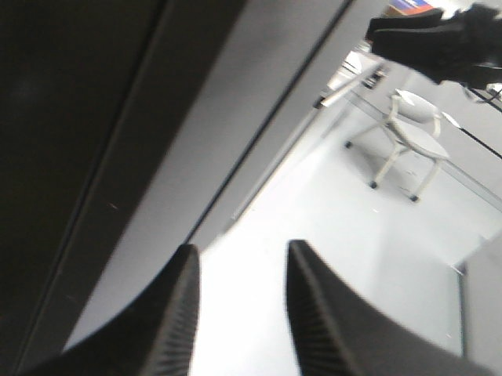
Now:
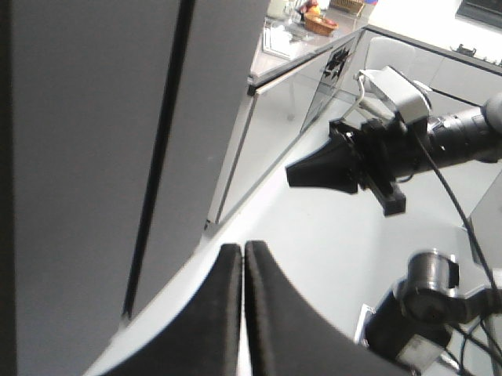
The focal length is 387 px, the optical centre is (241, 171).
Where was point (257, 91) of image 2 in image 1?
[322, 103]
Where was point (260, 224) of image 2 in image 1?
[271, 226]
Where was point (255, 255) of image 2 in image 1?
on the gripper
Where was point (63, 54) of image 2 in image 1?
[228, 85]
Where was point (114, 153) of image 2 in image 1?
[208, 170]
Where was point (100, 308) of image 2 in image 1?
hidden
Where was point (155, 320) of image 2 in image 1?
hidden
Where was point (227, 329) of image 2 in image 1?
on the gripper
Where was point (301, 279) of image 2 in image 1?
hidden
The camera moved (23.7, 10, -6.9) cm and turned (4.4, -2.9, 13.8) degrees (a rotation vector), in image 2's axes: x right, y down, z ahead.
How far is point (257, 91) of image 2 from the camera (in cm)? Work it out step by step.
Match in image 1: (322, 103)
Lens distortion: small
With the camera's turn undone = (322, 103) rotated by (-4.4, 2.9, -13.8) degrees = (326, 113)
Disparity in x = 326 - 257 = 69 px
Pixels from centre = 326 - 241 = 85 px
Depth = (focal length · move right - pixels from centre · move ahead) / disparity = (387 · 23.7 - 85 · (-6.9)) / 69 = (9171.9 - (-586.5)) / 69 = 9758.4 / 69 = 141.4 cm
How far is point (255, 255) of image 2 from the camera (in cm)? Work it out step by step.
Match in image 1: it moves with the camera, so can't triangulate
Depth ≈ 10.5 cm
